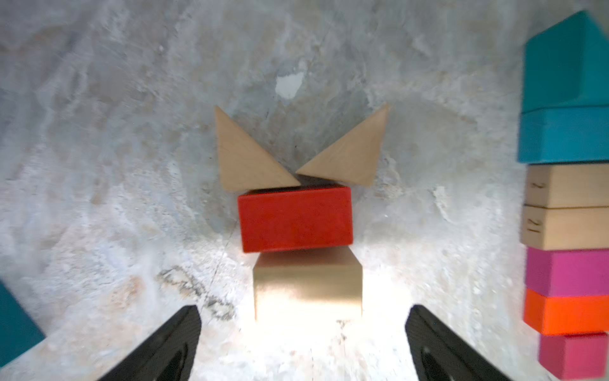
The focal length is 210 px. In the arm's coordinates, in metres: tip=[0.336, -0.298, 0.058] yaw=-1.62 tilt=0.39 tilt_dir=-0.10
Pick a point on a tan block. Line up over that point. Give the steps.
Tan block: at (306, 284)
Going straight down, the gripper lands at: (300, 289)
Offset right in the image ≈ 0.003 m
Offset up in the image ≈ 0.003 m
Image right, in the arm's axes = (cos(yaw), sin(yaw)) = (cos(-1.62), sin(-1.62)) = (-0.049, -0.999)
Image up, in the arm's axes = (-sin(yaw), cos(yaw)) = (0.999, -0.049)
Move = offset right × image right + offset up × image up = 0.003 × (-0.049, -0.999) + 0.003 × (0.999, -0.049) = (0.003, -0.003) m
New position = tip + move = (0.336, -0.298) + (0.003, -0.003) = (0.339, -0.301) m
Length of the move = √(0.003² + (-0.003)²) = 0.004 m
Lined up before moving (within 0.02 m)? 0.004 < 0.02, so yes
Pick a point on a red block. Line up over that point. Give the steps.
Red block: at (295, 217)
Going straight down, the gripper lands at: (300, 289)
Offset right in the image ≈ -0.003 m
Offset up in the image ≈ 0.038 m
Image right, in the arm's axes = (cos(yaw), sin(yaw)) = (cos(-1.62), sin(-1.62)) = (-0.049, -0.999)
Image up, in the arm's axes = (-sin(yaw), cos(yaw)) = (0.999, -0.049)
Move = offset right × image right + offset up × image up = -0.003 × (-0.049, -0.999) + 0.038 × (0.999, -0.049) = (0.038, 0.001) m
New position = tip + move = (0.336, -0.298) + (0.038, 0.001) = (0.374, -0.297) m
Length of the move = √(0.038² + 0.001²) = 0.038 m
Lined up before moving (within 0.02 m)? 0.038 ≥ 0.02, so no
